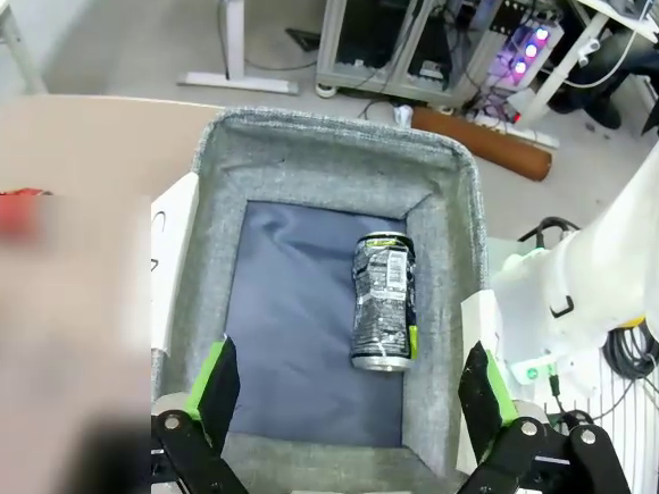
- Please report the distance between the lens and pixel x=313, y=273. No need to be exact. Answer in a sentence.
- Pixel x=313, y=273 appears at a camera distance of 37 centimetres.
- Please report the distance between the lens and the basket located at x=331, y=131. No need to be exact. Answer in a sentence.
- The basket located at x=331, y=131 appears at a camera distance of 32 centimetres.
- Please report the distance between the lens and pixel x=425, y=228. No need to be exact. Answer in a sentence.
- Pixel x=425, y=228 appears at a camera distance of 38 centimetres.
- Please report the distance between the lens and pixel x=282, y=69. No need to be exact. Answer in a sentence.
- Pixel x=282, y=69 appears at a camera distance of 159 centimetres.
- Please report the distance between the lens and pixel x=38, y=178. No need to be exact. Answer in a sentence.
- Pixel x=38, y=178 appears at a camera distance of 37 centimetres.
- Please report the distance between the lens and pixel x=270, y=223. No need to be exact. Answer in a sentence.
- Pixel x=270, y=223 appears at a camera distance of 38 centimetres.
